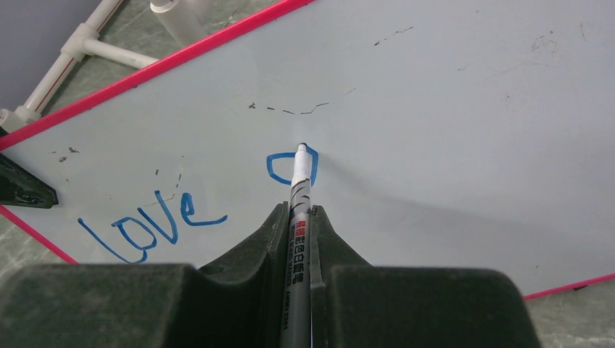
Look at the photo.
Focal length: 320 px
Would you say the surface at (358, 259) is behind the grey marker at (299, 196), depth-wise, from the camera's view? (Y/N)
N
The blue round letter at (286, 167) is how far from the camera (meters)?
0.190 m
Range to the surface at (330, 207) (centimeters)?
20.8 cm
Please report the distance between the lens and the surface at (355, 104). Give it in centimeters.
16.7 cm
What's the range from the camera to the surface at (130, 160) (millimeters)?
185 mm
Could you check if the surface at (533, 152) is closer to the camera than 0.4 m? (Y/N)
Y
